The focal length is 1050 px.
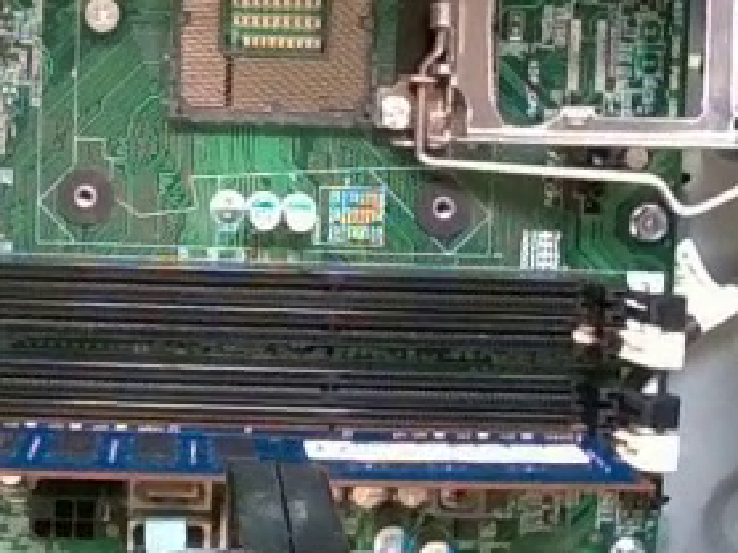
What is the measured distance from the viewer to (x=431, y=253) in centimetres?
22.6

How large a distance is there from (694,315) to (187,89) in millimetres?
117

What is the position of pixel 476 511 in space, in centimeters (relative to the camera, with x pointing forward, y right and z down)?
(22.9, 2.1, 4.8)

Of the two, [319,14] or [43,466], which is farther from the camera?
[319,14]

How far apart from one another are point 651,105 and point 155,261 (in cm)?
10.8

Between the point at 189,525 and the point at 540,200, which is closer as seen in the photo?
the point at 189,525

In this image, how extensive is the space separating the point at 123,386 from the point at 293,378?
35 mm

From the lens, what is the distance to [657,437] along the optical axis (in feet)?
0.724

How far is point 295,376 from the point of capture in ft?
0.722

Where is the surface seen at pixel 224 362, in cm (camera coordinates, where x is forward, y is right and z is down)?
(21.8, -3.0, 1.8)

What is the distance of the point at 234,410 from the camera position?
215 millimetres

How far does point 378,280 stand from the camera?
0.720 ft

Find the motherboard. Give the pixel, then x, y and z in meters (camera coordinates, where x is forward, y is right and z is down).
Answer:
[147, 54], at (0.210, -0.046, -0.046)

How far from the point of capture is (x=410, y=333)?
0.222 m

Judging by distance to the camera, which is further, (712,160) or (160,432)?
(712,160)

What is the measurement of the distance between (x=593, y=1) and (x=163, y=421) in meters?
0.124

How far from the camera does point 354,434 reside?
8.56 inches

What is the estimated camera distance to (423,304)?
22.2cm
